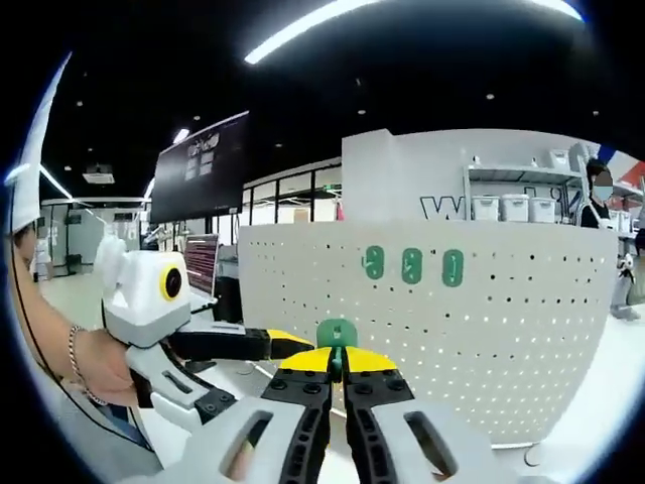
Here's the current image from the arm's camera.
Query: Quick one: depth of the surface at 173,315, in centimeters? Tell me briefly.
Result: The distance between the lens and the surface at 173,315 is 12.4 centimeters.
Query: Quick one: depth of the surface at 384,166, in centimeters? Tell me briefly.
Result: The range from the camera to the surface at 384,166 is 265.3 centimeters.
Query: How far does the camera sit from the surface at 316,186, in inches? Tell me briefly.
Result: The camera sees the surface at 316,186 at a depth of 157.2 inches.
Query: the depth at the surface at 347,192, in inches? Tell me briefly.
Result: The surface at 347,192 sits 115.4 inches from the camera.
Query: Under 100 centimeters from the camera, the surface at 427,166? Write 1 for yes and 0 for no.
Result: 0
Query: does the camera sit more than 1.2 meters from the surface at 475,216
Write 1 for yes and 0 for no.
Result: 1
